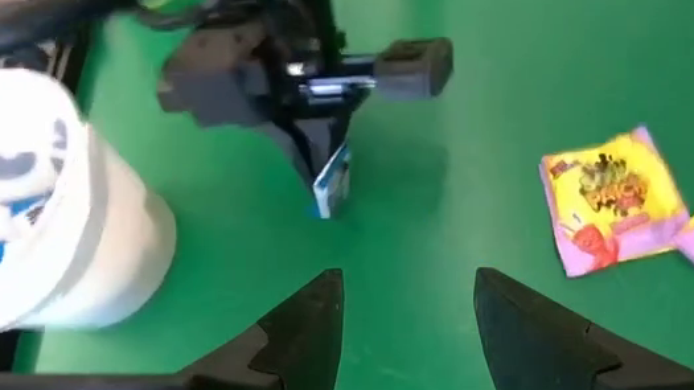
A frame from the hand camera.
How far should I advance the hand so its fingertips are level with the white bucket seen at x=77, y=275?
0.102 m.
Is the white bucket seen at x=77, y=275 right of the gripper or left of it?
Left.
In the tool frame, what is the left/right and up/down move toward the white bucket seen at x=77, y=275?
Left: 0.167 m and down: 0.051 m.
